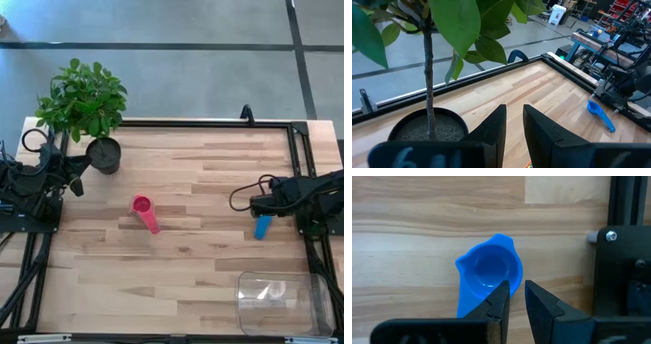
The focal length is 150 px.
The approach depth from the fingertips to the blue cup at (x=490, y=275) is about 32 millimetres.
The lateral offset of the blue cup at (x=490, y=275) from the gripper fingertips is 24 millimetres to the left.
